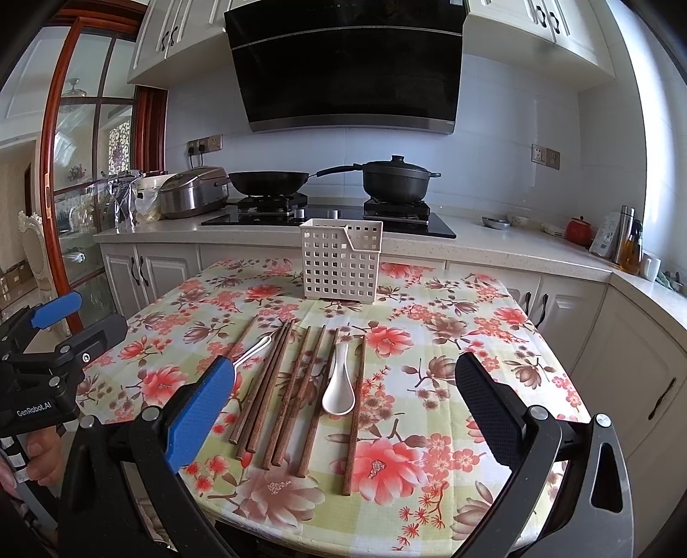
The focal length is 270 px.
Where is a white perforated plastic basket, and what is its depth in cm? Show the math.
Position in the image: (341, 264)
Opposite edges: (302, 257), (379, 263)
Apparent size = sqrt((379 - 302)^2 + (263 - 257)^2) = 77 px
Real size: about 14.3 cm
Depth = focal length * real size / apparent size = 270 * 14.3 / 77 = 50.1 cm
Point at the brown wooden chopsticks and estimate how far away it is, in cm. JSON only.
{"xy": [290, 386], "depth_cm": 30.2}
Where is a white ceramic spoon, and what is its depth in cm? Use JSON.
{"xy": [339, 386], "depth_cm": 30.6}
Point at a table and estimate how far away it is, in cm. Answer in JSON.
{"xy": [493, 343], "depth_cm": 38.7}
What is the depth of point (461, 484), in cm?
17.9
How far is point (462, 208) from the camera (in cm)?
109.3
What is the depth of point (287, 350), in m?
0.38
